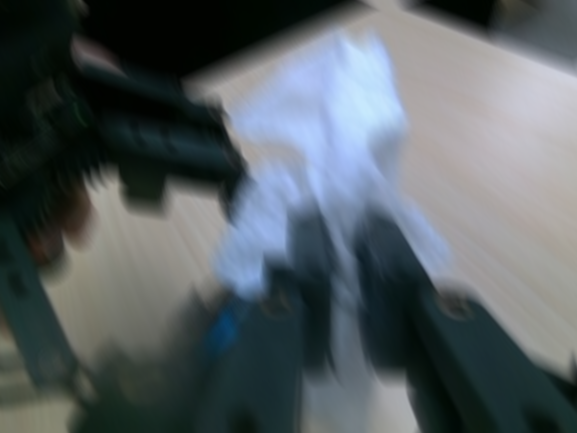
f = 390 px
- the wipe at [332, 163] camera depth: 95 mm.
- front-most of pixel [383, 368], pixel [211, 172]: Pixel [383, 368].
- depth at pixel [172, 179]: 150 mm.
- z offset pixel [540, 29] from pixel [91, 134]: 1442 mm.
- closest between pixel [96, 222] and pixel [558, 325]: Pixel [558, 325].
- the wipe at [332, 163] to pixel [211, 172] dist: 66 mm.
